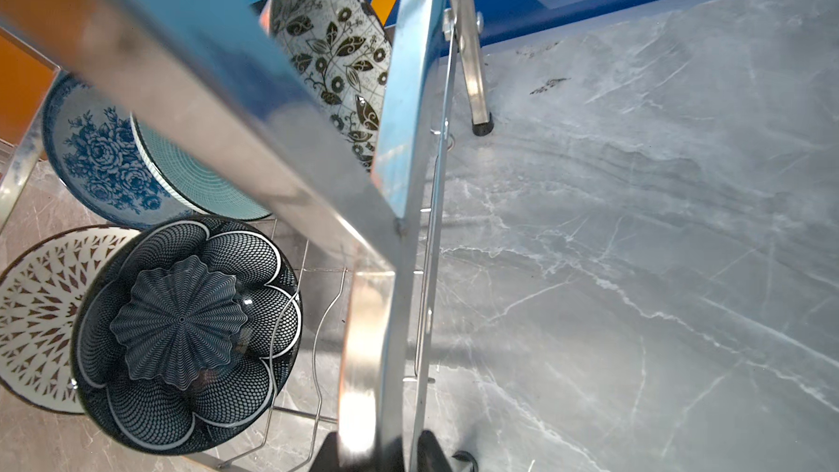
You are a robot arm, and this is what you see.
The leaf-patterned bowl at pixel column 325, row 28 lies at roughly 188 millimeters from the camera.
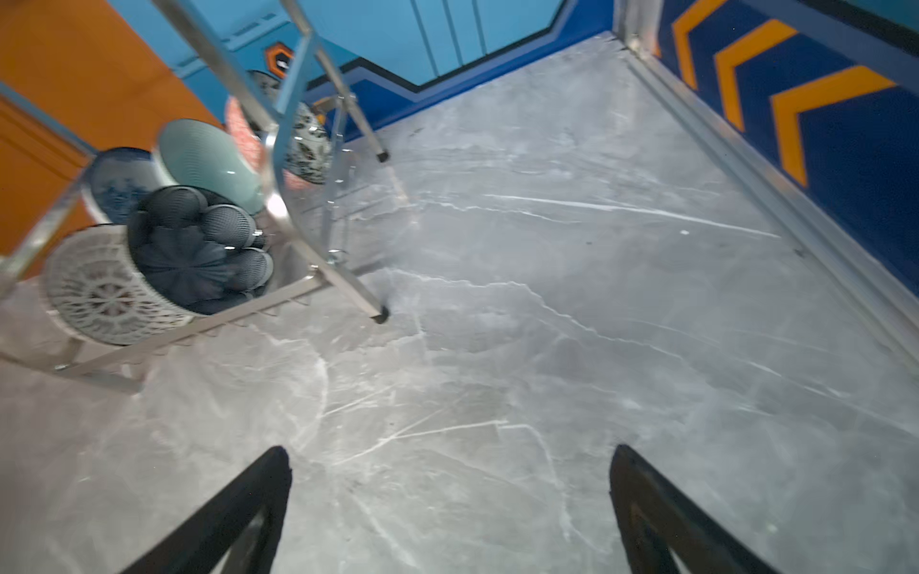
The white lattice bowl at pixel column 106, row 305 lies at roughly 280 millimeters from the camera.
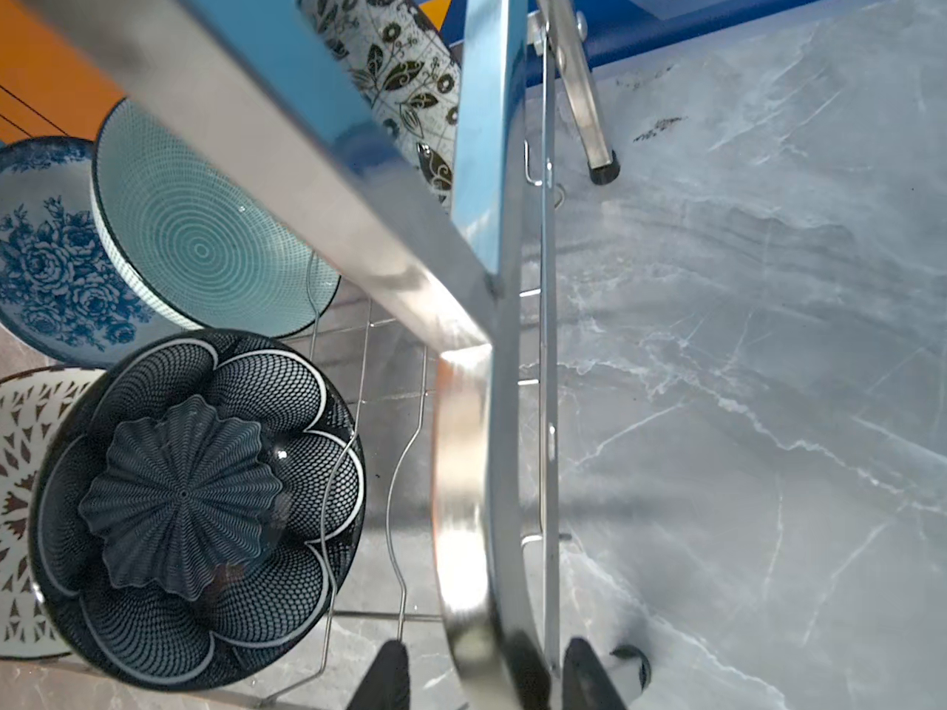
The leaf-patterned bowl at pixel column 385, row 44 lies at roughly 209 millimeters from the camera.
